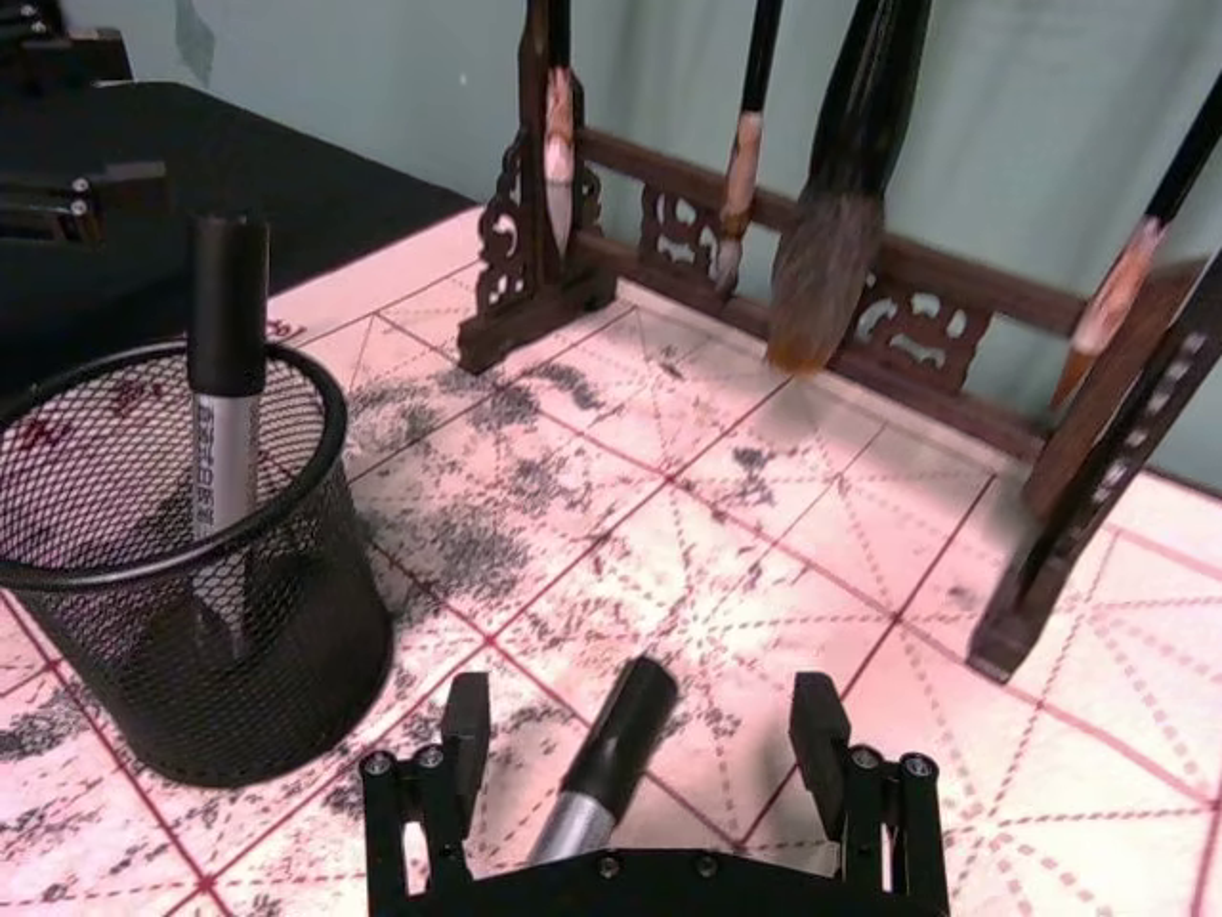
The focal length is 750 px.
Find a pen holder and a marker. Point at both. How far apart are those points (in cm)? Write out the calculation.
Pen holder: pixel (193, 575), depth: about 16.3 cm
Marker: pixel (606, 751), depth: about 20.8 cm
Offset across the image: about 10.6 cm
Depth offset = 20.8 - 16.3 = 4.5 cm
Total distance = sqrt(offset across the image^2 + depth offset^2) = sqrt(10.6^2 + 4.5^2) = 11.5 cm
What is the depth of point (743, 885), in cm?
10.1
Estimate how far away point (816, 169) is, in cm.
23.0
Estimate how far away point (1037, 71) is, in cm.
29.0
